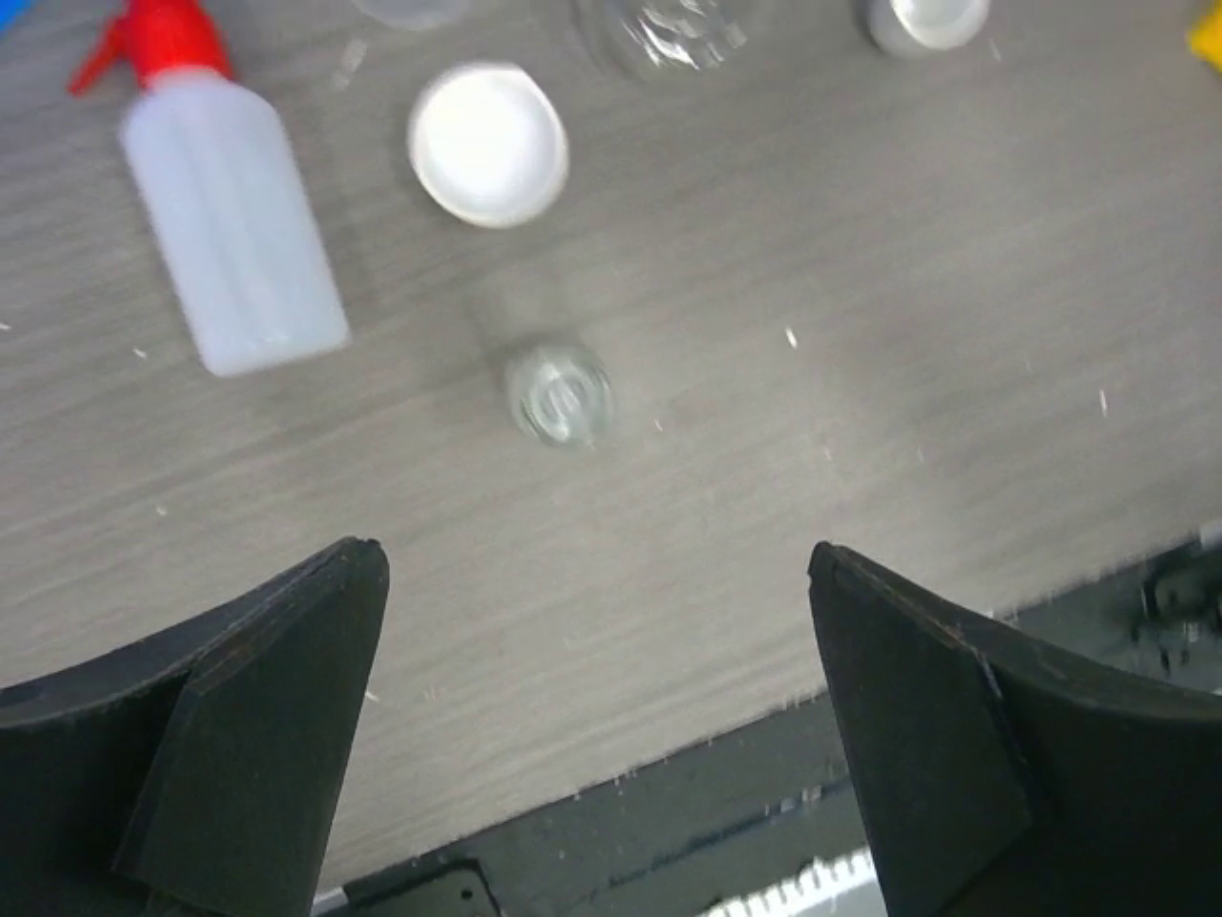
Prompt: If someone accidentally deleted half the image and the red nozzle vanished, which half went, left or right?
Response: left

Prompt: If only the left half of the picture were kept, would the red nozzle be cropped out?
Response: no

